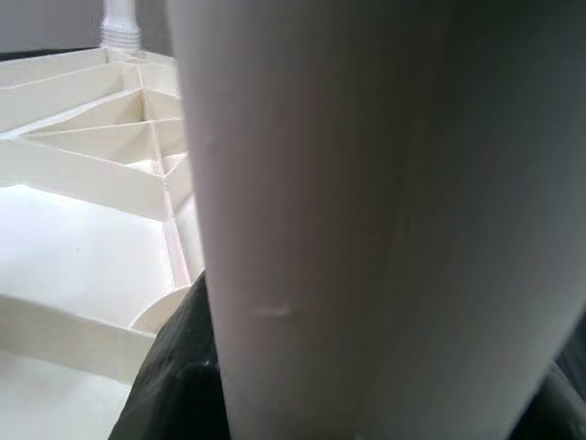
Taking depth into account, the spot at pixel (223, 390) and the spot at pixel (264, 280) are 2.2 centimeters apart.
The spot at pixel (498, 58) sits 4.2 centimeters from the camera.
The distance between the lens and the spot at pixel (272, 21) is 4.5 centimeters.
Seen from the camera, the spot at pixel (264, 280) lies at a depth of 5.8 centimeters.
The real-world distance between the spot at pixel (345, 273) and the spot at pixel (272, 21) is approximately 3.5 centimeters.
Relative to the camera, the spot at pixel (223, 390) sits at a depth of 6.4 centimeters.
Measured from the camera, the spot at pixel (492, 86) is 4.3 centimeters away.
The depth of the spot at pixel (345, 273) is 5.4 centimeters.
